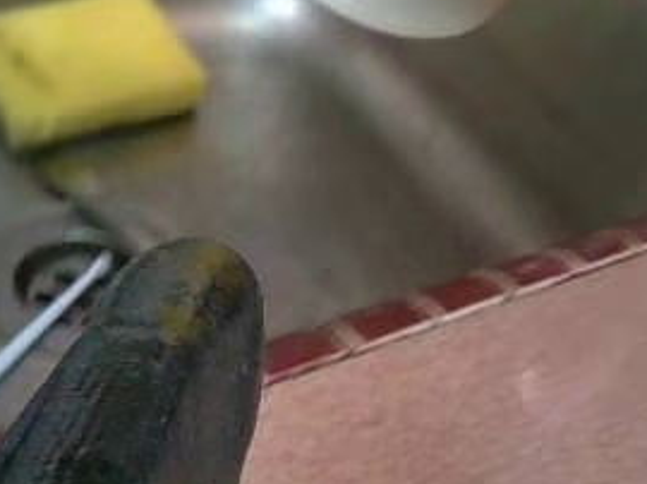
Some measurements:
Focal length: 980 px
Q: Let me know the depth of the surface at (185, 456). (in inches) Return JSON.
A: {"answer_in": 2.9}
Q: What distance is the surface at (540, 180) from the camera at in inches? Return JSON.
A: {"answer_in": 16.7}
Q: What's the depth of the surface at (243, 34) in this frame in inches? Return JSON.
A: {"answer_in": 19.9}
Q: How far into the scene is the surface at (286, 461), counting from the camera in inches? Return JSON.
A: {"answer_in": 6.2}
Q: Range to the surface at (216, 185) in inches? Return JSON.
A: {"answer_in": 17.6}
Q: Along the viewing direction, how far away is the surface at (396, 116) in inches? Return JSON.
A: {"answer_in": 18.8}
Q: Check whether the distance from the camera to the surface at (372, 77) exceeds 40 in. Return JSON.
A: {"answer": false}
